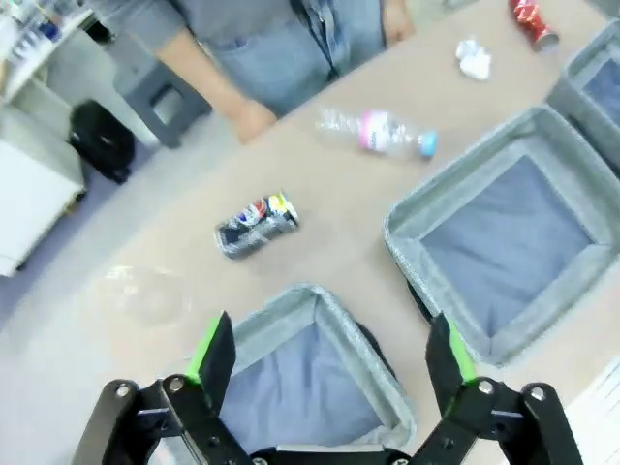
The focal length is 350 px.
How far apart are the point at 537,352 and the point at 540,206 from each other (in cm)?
21.2

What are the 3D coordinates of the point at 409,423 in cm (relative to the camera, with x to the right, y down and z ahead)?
(12.9, 22.5, 37.7)

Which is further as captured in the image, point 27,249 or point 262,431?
point 27,249

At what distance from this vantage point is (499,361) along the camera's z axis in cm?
38.4

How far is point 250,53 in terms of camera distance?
1.784 feet

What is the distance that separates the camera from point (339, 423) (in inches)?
16.41

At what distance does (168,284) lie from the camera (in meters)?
0.526

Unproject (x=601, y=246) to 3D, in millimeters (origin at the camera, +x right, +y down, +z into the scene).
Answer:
(422, 9, 371)

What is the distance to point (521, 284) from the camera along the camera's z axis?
418 millimetres

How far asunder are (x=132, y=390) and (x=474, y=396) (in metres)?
0.108

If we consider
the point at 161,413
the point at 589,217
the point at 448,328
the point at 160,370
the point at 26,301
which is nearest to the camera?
the point at 161,413

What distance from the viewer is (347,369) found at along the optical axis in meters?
0.435

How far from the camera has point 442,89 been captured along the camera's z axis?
0.532m

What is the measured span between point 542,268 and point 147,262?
0.607 metres

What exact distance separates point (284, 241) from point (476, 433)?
440mm

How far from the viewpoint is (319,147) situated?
0.542m

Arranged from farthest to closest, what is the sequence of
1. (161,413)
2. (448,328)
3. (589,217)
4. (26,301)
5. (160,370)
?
(26,301) → (160,370) → (589,217) → (448,328) → (161,413)

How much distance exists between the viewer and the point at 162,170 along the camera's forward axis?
1632 mm

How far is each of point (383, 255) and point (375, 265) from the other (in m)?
0.018

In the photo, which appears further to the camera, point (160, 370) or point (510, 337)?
point (160, 370)

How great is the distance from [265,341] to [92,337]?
33.1 centimetres

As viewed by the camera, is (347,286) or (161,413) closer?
(161,413)

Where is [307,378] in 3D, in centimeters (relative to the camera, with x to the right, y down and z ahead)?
(0.5, 18.3, 44.1)
